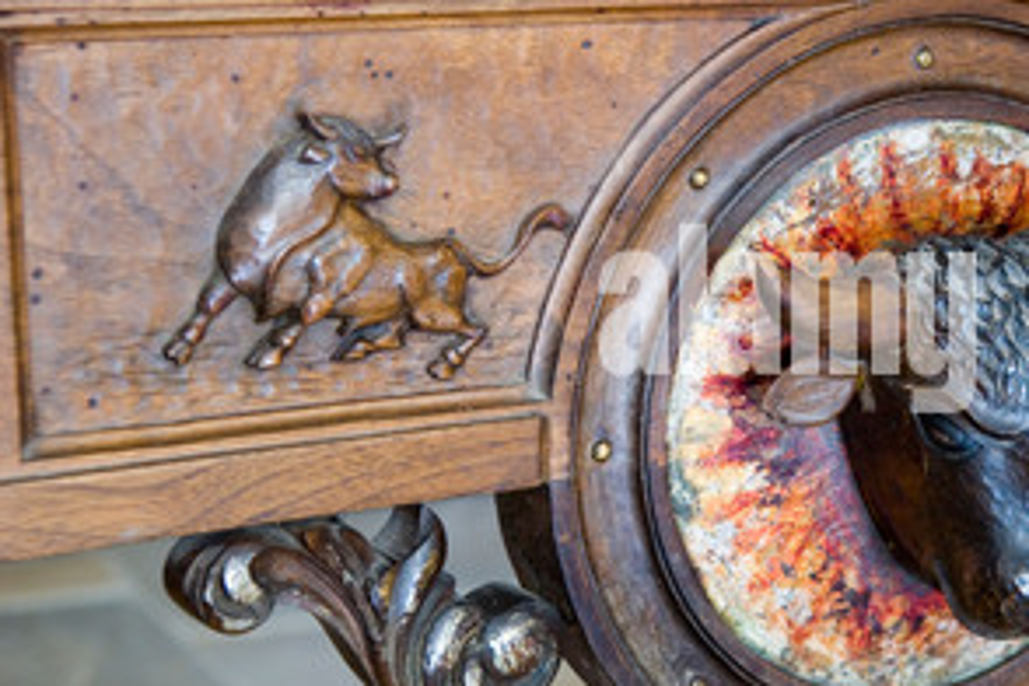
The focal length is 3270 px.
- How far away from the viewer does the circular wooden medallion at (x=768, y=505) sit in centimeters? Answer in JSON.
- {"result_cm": 123.7}
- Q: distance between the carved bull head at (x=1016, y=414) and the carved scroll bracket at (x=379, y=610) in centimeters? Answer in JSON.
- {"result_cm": 24.3}
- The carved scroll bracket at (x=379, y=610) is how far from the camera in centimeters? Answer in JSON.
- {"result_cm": 119.3}
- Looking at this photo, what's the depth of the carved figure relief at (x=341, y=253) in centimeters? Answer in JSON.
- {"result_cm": 111.2}
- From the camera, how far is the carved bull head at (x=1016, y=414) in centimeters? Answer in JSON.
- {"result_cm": 117.9}
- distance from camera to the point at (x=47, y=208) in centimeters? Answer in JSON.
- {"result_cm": 106.4}
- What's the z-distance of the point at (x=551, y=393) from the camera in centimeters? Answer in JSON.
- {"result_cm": 116.5}
